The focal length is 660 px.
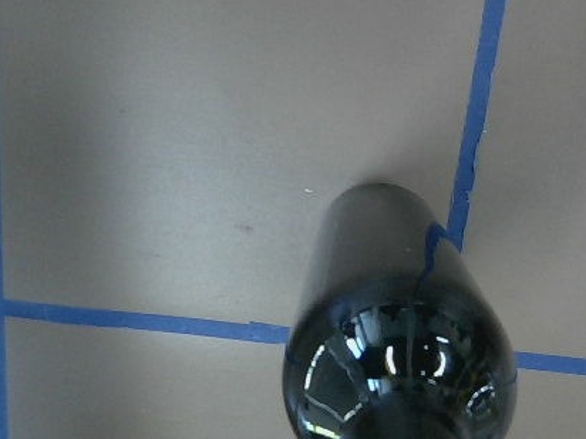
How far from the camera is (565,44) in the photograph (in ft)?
1.013

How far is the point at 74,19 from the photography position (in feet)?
1.073

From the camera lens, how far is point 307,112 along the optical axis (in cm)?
32.8

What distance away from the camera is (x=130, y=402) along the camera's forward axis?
14.91 inches

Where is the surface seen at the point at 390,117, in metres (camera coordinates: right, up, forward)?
(0.048, 0.051, 0.325)

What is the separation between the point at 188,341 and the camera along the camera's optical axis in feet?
1.201

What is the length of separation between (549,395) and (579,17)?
0.202 meters

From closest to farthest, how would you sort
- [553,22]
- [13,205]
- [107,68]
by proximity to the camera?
[553,22], [107,68], [13,205]

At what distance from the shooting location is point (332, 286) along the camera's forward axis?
0.668ft

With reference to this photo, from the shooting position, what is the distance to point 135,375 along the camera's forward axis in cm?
37.4

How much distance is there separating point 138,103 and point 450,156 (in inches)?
6.19

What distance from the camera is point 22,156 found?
347 millimetres

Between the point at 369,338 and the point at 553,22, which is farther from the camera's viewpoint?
the point at 553,22

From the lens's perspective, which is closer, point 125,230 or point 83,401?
point 125,230

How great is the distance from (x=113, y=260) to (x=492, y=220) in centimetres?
20.1

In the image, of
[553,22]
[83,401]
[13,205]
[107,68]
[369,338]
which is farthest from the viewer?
[83,401]

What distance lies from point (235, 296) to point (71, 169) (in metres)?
0.105

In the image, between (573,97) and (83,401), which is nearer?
(573,97)

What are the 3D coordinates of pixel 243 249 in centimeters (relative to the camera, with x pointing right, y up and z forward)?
(-2.6, -1.6, 34.9)

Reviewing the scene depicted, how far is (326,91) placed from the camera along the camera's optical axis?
325mm

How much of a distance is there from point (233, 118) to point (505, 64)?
136mm

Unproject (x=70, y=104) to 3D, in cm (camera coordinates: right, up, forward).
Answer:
(-10.9, 5.7, 33.8)

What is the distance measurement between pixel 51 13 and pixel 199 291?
15.5cm
